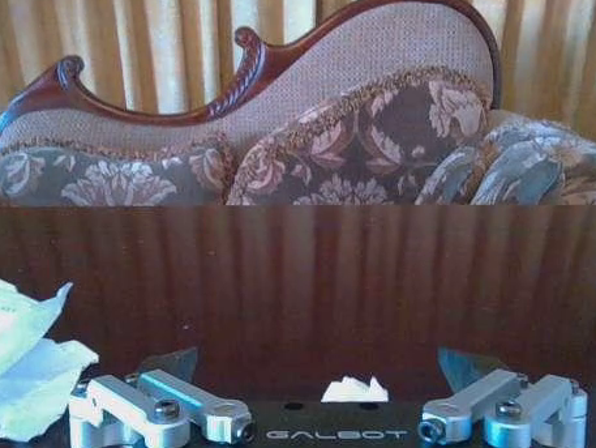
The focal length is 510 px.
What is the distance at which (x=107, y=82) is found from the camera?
215.1 cm

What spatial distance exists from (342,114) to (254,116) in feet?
1.119

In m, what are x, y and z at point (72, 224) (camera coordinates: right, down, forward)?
(-0.226, 0.000, 0.509)

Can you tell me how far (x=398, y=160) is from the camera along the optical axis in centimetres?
142.2

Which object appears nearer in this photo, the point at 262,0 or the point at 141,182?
the point at 141,182

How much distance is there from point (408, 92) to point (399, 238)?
1024mm

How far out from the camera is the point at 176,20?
206.7cm

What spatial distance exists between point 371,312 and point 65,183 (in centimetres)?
131.9

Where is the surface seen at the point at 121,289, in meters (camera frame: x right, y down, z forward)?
(-0.133, 0.049, 0.382)

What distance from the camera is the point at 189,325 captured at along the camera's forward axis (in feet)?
1.103

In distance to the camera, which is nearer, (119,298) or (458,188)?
(119,298)

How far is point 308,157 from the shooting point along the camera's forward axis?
56.51 inches

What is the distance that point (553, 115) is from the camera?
2236mm

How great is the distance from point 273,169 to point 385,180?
12.35 inches

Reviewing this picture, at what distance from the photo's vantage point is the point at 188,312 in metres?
0.352

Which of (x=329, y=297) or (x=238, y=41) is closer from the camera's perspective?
(x=329, y=297)

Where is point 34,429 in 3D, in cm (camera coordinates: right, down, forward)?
(-12.9, 10.0, 24.4)

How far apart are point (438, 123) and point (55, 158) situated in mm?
1083

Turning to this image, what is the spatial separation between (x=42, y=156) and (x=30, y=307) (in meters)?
1.332

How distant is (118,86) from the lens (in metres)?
2.160

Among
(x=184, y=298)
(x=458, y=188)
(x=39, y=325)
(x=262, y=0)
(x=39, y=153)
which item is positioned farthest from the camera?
(x=262, y=0)

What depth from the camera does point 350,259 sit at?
42.9 centimetres

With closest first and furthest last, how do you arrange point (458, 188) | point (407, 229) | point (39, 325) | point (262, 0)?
point (39, 325), point (407, 229), point (458, 188), point (262, 0)
